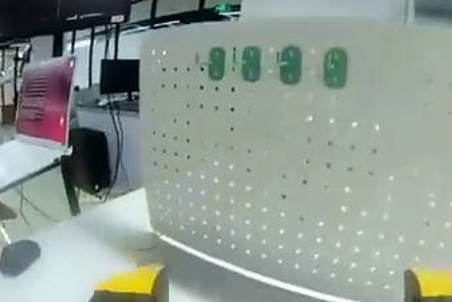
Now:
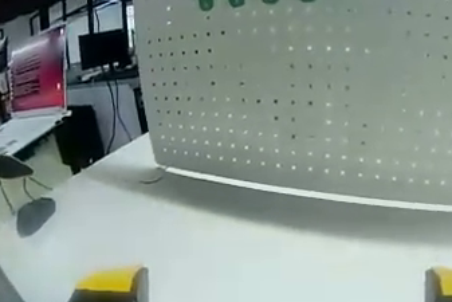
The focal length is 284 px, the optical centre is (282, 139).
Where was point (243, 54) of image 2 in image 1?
[252, 137]
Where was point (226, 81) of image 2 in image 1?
[231, 163]
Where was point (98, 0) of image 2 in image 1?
[127, 25]
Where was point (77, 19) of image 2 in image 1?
[102, 40]
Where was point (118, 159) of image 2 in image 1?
[113, 212]
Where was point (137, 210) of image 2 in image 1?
hidden
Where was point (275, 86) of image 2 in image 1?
[285, 179]
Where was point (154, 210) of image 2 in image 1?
hidden
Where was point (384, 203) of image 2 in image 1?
out of view
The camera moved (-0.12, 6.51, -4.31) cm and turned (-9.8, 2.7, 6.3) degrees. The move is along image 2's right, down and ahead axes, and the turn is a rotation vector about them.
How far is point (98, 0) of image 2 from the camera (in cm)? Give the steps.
Match in image 1: (127, 25)
Lens distortion: too large to triangulate
Depth ≈ 390.9 cm
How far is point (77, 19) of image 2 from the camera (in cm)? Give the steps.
Match in image 1: (102, 40)
Lens distortion: too large to triangulate
Depth ≈ 395.6 cm
